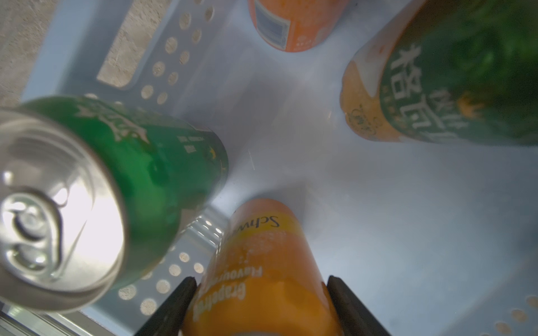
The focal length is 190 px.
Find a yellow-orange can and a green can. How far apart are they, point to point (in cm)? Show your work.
Yellow-orange can: pixel (262, 292), depth ≈ 6.2 cm
Green can: pixel (111, 172), depth ≈ 5.1 cm
Offset across the image ≈ 5.5 cm
Depth offset = 6.2 - 5.1 = 1.1 cm
Straight-line distance = √(offset across the image² + depth offset²) = √(5.5² + 1.1²) = 5.6 cm
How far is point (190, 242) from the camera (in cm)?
17.5
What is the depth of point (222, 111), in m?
0.15
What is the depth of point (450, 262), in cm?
16.6
